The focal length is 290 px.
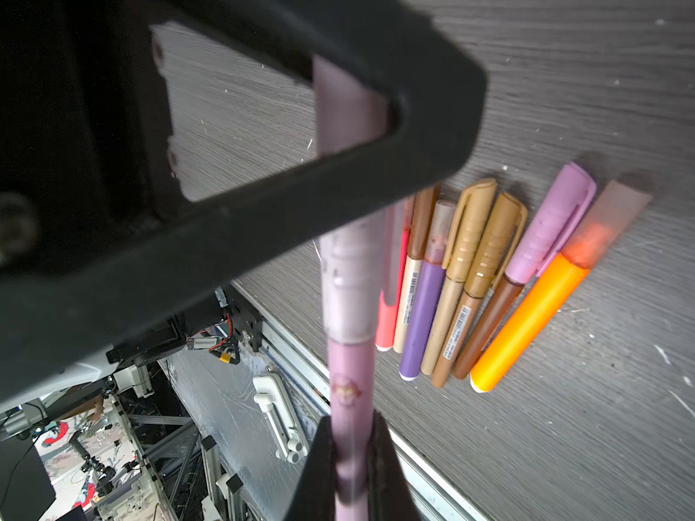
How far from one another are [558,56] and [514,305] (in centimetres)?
11.8

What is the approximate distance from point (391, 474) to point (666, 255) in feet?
0.484

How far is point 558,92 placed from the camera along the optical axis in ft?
0.437

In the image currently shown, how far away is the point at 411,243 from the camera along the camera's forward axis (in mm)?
193

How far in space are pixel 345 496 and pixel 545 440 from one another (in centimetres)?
16.4

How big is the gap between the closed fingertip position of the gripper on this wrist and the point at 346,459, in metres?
0.014

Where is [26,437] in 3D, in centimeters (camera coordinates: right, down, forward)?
(-76.7, 39.7, 70.5)

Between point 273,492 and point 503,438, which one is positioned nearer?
point 503,438

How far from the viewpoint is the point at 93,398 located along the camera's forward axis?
3.539ft

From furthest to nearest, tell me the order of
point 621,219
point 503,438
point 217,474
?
point 217,474 > point 503,438 > point 621,219

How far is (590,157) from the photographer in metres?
0.132

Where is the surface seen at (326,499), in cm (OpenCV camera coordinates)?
(-0.4, 4.8, 6.3)

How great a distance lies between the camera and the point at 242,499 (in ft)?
2.242

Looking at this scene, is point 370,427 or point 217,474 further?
point 217,474

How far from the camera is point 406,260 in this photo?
0.663 ft

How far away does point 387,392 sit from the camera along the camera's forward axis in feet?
0.871

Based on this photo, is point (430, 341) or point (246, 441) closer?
point (430, 341)

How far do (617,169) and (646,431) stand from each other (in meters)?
0.124

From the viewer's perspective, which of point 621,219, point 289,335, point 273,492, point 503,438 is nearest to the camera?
point 621,219

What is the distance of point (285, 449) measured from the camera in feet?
1.251

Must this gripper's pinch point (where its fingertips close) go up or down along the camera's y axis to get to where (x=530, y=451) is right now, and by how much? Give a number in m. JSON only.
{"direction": "down", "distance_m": 0.066}

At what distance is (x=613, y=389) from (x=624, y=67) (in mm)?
142

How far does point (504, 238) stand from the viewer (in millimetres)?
155

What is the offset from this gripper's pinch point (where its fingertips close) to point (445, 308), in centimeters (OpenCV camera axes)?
(6.4, -2.1, 9.8)

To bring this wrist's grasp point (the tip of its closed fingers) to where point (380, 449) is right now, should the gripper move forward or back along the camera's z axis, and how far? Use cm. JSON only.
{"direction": "back", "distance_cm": 1.9}

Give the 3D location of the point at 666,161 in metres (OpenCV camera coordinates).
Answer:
(0.130, -0.038, 0.117)

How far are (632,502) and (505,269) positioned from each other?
13.8cm
